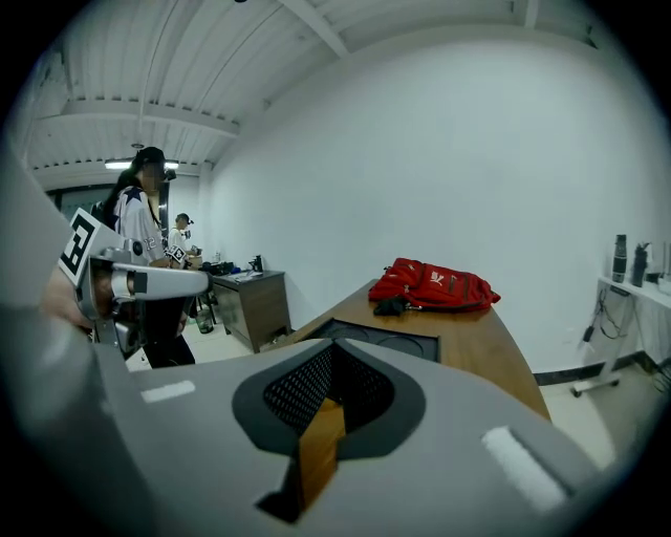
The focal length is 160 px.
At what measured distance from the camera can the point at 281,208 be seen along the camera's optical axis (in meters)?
1.363

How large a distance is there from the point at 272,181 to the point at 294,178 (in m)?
0.324

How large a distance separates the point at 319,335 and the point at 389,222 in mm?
779

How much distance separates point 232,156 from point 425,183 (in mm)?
2556

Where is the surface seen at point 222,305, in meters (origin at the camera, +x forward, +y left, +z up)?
(1.447, 1.208, -0.417)

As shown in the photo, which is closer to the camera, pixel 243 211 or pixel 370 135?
pixel 370 135

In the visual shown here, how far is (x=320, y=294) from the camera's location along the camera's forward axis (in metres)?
1.280

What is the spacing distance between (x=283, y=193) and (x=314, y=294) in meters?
0.938

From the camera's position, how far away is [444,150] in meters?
0.640

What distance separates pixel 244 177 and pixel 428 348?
7.508 feet

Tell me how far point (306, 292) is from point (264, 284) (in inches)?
14.83

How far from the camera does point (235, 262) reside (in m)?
2.068

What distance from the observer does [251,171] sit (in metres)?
1.564

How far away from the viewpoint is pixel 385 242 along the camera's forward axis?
92.2 centimetres

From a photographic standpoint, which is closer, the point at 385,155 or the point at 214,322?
the point at 385,155

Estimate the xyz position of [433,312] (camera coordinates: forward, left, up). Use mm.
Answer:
(483, -330, -156)

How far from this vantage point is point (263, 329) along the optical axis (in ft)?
4.353

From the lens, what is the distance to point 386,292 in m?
0.602

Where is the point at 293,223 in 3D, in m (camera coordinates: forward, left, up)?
(1.313, 0.376, 0.365)

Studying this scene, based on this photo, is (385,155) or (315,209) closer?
(385,155)

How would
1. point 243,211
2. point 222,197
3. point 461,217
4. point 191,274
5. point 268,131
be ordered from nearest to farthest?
point 191,274, point 461,217, point 268,131, point 243,211, point 222,197

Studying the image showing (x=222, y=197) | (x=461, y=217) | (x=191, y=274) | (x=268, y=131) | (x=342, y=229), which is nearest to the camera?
(x=191, y=274)

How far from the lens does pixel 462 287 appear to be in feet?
1.677
